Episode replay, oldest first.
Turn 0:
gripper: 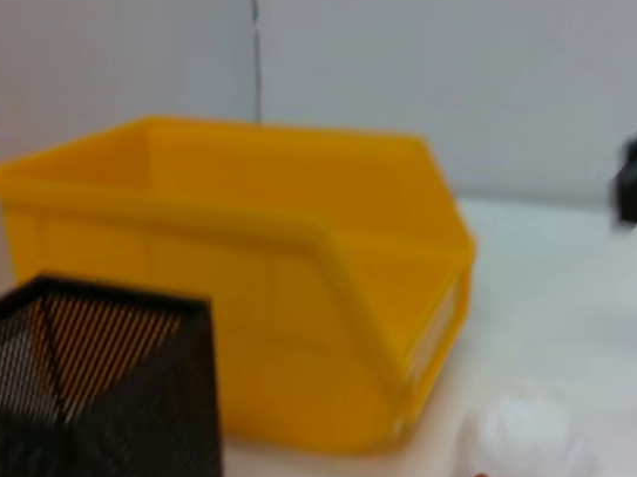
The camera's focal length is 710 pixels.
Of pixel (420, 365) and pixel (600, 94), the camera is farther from pixel (600, 94).
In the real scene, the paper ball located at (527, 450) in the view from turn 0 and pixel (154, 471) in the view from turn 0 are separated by 5.9 inches, point to point.
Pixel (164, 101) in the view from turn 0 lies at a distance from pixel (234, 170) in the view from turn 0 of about 7.2 inches.
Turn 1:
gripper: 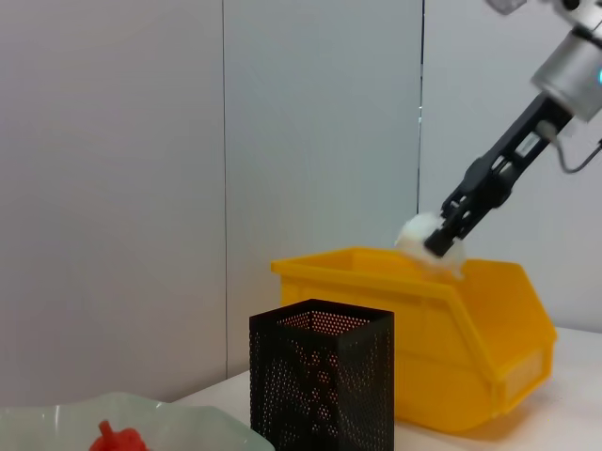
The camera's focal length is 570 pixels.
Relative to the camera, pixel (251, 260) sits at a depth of 23.9 inches.
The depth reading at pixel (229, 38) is 22.1 inches.
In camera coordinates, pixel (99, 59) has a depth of 17.8 inches.
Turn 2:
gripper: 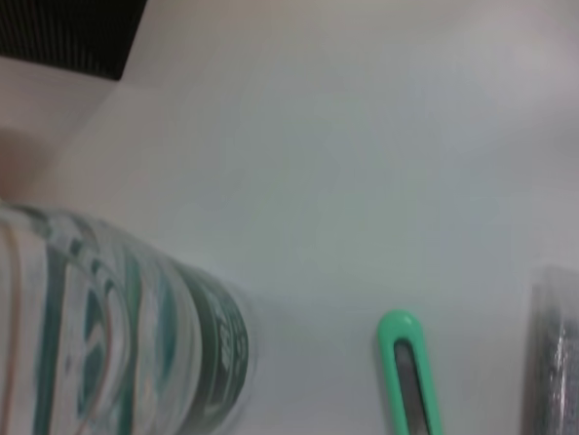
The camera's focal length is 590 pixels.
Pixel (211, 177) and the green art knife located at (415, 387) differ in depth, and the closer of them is the green art knife located at (415, 387).
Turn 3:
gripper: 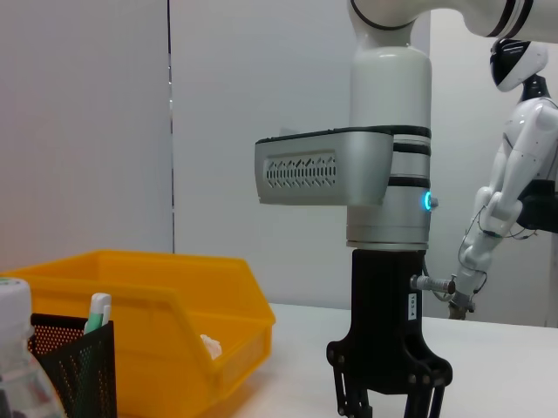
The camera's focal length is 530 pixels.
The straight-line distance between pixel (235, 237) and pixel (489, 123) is 73.6 inches.
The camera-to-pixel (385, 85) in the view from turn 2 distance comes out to 9.3 inches.
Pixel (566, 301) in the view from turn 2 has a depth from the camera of 8.3 inches.
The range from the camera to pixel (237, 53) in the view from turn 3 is 33.0 inches.
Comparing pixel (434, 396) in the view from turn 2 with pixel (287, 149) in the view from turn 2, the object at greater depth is pixel (287, 149) in the view from turn 2.
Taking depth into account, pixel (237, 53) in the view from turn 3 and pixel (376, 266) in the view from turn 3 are 22.8 inches apart.
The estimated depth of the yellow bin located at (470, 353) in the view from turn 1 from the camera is 16.7 inches.
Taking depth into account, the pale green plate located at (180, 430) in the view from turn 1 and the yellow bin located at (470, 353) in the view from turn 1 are 8.4 inches apart.
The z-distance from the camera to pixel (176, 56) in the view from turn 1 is 20.1 inches.
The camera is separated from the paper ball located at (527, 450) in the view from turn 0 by 11.4 inches.
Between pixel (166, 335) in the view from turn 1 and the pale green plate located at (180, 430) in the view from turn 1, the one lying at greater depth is pixel (166, 335) in the view from turn 1.
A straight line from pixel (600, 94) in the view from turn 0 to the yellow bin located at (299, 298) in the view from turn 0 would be 17.1 inches long.
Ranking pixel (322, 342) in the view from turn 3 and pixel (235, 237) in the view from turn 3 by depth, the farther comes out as pixel (235, 237) in the view from turn 3.
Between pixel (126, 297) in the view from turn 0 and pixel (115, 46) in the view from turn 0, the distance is 12.7 inches.
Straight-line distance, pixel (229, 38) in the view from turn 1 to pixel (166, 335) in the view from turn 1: 11.5 inches.
